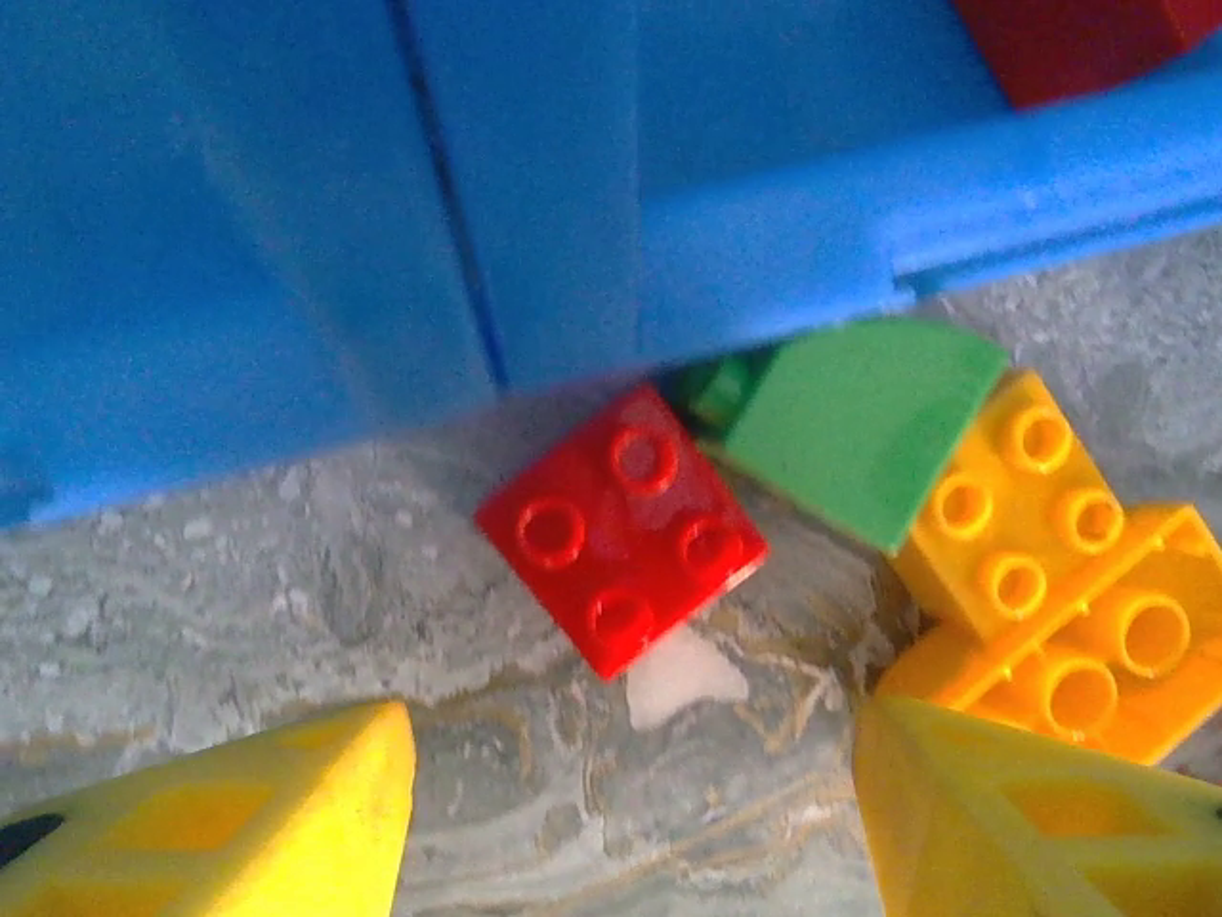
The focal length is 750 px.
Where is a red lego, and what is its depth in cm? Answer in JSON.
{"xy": [621, 526], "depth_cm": 10.5}
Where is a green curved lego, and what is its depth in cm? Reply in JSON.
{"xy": [854, 415], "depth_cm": 9.9}
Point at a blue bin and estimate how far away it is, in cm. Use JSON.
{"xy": [319, 224], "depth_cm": 4.4}
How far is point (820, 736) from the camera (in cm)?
13.6
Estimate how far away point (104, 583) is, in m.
0.12
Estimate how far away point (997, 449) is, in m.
0.11
